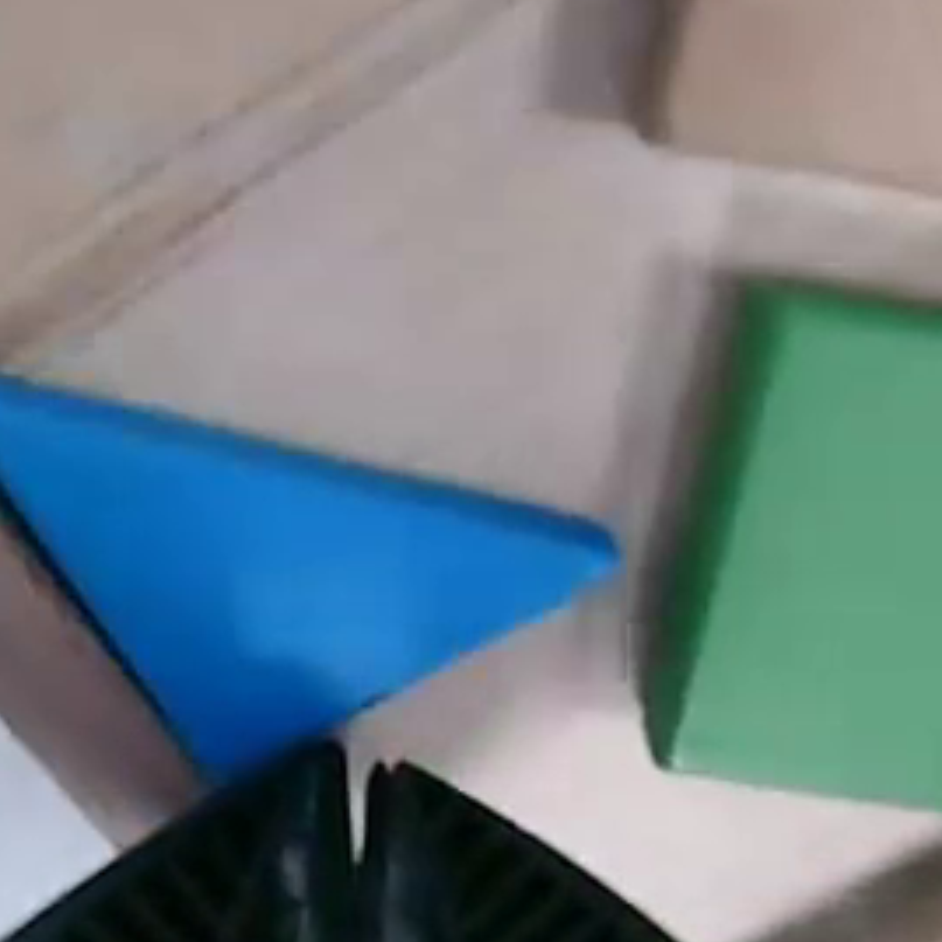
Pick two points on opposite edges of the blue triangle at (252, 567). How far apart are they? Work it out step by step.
Physical size ≈ 2.8 cm
Edge pixels: (201, 771), (283, 445)
Apparent size = √((283 − 201)² + (771 − 445)²) = 336 px
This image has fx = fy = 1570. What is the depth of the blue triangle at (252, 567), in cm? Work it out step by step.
Depth = focal length × physical size / apparent size = 1570 × 2.8 / 336 = 13.1 cm
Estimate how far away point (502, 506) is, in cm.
12.4
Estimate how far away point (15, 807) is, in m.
0.134
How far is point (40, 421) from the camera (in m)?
0.118
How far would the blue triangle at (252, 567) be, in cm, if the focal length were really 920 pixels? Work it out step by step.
Depth = focal length × physical size / apparent size = 920 × 2.8 / 336 = 7.7 cm
